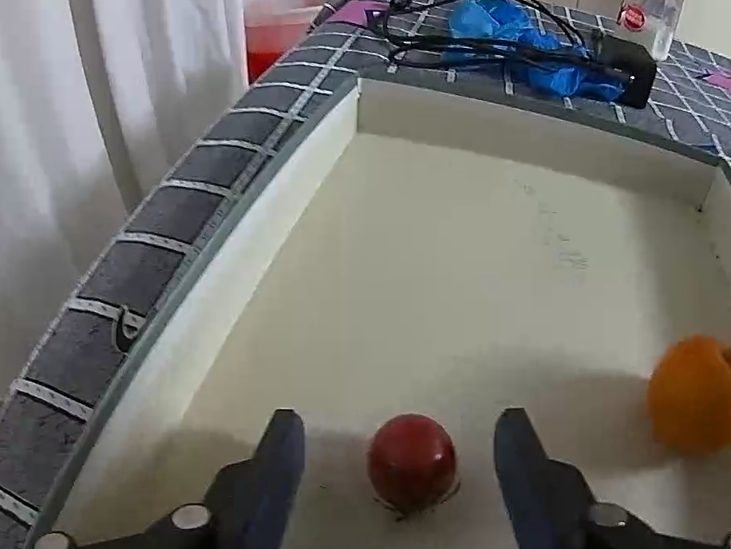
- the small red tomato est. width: 0.9 inches
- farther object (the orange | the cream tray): the cream tray
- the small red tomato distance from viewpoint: 4.5 inches
